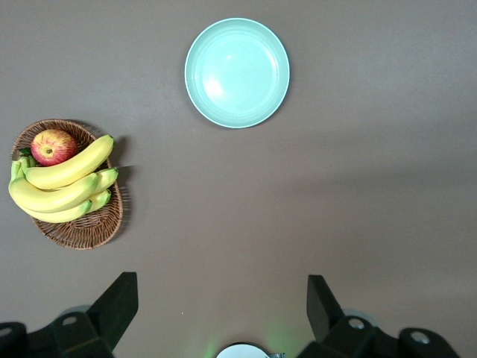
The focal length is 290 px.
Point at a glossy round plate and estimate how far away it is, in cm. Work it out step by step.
Location: (237, 66)
Edges: (237, 18), (237, 127)
Span in pixels = 127 - 18 = 109 px
Physical span ≈ 19.9 cm
Distance from the camera = focal length × physical span / span in pixels = 290 × 19.9 / 109 = 52.9 cm
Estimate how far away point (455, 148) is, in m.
0.595
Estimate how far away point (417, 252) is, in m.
0.647
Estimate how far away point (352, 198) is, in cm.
62.1
